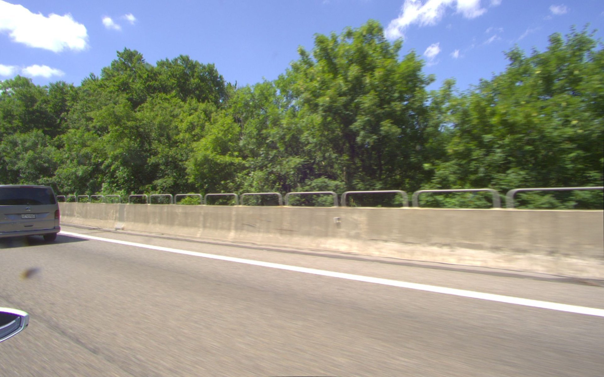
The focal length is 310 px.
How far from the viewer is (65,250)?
8829 mm

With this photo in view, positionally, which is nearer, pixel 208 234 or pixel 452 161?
pixel 208 234

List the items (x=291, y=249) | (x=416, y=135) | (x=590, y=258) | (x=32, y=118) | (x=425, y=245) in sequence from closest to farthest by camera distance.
(x=590, y=258) < (x=425, y=245) < (x=291, y=249) < (x=416, y=135) < (x=32, y=118)

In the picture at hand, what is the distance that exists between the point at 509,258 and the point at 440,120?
7.41m

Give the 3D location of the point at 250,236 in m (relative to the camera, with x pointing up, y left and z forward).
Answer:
(-1.30, 1.65, 9.87)

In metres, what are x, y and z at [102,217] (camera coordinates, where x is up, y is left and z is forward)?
(-1.16, 10.36, 15.99)

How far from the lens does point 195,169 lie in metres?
19.5

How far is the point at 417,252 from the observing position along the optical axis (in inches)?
279

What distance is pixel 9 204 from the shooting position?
9443mm

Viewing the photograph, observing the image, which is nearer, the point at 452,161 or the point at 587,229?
the point at 587,229

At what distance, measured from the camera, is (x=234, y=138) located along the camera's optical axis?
2086cm

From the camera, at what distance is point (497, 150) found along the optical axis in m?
10.8

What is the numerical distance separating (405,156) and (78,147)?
97.4 ft

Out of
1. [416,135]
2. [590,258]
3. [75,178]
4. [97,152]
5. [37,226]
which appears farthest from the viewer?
[75,178]

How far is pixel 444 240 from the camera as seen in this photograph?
22.4 ft

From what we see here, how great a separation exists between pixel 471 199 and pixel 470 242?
13.7ft

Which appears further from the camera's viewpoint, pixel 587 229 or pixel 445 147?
pixel 445 147

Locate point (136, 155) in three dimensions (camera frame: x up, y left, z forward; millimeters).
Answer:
(2992, 13241, 24643)

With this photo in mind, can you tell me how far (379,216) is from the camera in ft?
25.1

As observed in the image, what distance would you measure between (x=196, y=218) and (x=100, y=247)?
3.11m

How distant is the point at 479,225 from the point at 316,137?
10.3 meters

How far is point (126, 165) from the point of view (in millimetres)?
29473

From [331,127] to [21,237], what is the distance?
13251 mm
